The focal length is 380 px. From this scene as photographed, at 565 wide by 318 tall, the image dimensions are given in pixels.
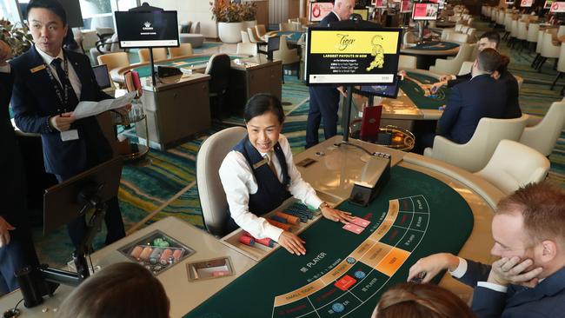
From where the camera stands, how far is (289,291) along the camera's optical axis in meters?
1.12

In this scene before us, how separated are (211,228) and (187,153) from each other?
2.58 m

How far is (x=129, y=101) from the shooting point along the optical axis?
6.48 ft

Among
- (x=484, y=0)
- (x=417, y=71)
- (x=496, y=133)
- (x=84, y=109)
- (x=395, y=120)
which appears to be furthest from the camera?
(x=484, y=0)

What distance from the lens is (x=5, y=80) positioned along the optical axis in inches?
66.7

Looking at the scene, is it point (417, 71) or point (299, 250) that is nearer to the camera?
point (299, 250)

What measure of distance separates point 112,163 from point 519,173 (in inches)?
70.7

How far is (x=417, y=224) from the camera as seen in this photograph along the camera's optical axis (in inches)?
57.9

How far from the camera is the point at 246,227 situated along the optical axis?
1431 mm

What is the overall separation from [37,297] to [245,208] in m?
0.72

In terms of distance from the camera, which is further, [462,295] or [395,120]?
[395,120]

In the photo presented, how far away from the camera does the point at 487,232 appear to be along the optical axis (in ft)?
4.72

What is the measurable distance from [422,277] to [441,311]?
659mm

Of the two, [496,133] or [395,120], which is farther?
[395,120]

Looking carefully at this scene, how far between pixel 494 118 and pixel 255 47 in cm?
434

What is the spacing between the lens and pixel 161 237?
1406 millimetres

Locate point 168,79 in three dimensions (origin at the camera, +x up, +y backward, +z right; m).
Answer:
(0.89, -4.26, -1.27)

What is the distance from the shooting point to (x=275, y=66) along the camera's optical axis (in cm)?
542

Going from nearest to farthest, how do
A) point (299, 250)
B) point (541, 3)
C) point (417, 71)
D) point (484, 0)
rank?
point (299, 250), point (417, 71), point (541, 3), point (484, 0)

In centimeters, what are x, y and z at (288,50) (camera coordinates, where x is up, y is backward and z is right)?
(198, -698, 10)

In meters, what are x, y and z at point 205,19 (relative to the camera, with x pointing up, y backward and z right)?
(4.64, -12.71, -2.56)

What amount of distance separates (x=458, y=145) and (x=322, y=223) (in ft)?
5.42

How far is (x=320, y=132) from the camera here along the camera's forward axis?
469cm
